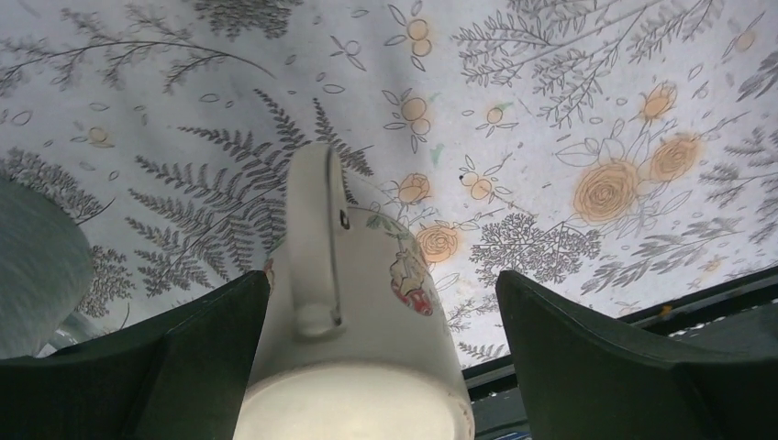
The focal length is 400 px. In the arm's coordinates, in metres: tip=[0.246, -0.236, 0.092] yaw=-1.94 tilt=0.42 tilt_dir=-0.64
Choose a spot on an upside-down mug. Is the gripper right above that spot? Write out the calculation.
Upside-down mug: pixel (367, 293)
Where the gripper would land: (369, 192)
Offset right in the picture ≈ -0.006 m
Offset up in the picture ≈ -0.009 m
Picture right, in the arm's axes = (cos(yaw), sin(yaw)) = (cos(-1.94), sin(-1.94)) = (-0.361, -0.933)
Picture up, in the arm's axes = (-sin(yaw), cos(yaw)) = (0.933, -0.361)
Move = offset right × picture right + offset up × picture up = -0.006 × (-0.361, -0.933) + (-0.009) × (0.933, -0.361) = (-0.006, 0.009) m
New position = tip + move = (0.246, -0.236) + (-0.006, 0.009) = (0.240, -0.227) m
Length of the move = √((-0.006)² + 0.009²) = 0.011 m
Lined up (within 0.02 m)? 0.011 < 0.02, so yes
